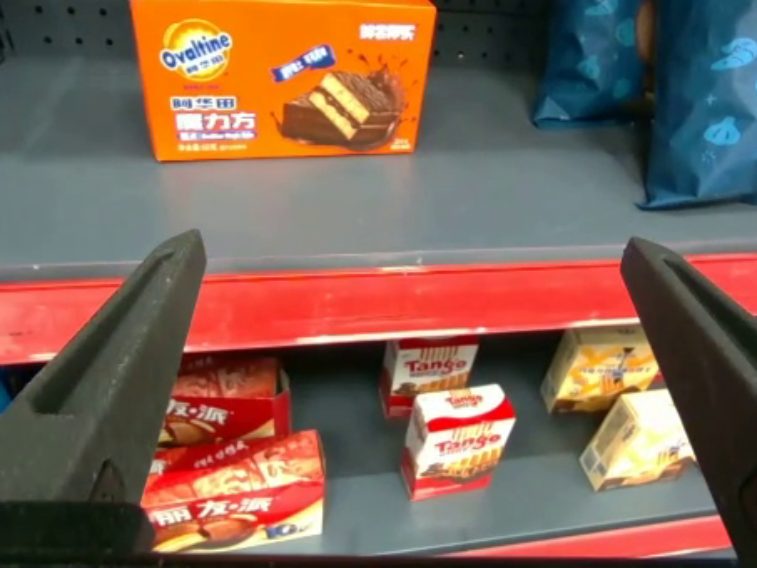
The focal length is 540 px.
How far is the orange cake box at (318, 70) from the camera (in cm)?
32.6
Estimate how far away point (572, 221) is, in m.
0.339
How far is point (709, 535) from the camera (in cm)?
65.1
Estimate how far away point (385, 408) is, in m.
0.672
